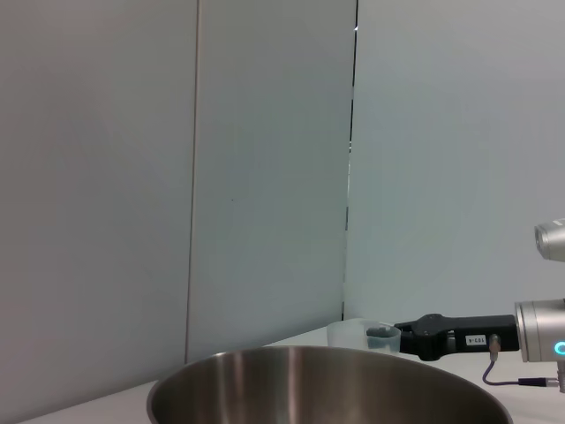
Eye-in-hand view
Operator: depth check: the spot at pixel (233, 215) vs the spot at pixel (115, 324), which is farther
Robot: The spot at pixel (233, 215).
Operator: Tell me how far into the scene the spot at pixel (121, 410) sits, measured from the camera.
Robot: 0.523 m.
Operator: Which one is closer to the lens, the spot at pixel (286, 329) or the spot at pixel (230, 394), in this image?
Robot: The spot at pixel (230, 394).
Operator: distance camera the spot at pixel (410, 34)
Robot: 0.881 m.
